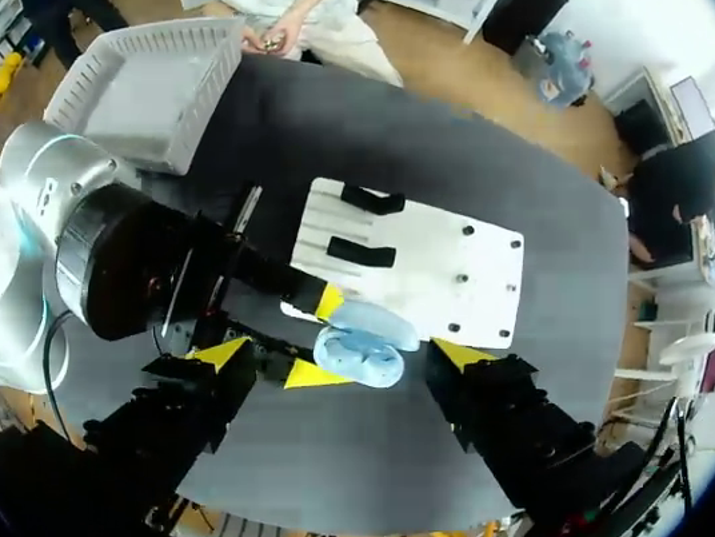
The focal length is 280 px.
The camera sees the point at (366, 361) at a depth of 5.4 inches.
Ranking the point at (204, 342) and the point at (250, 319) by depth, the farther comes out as the point at (250, 319).
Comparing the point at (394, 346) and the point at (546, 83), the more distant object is the point at (546, 83).
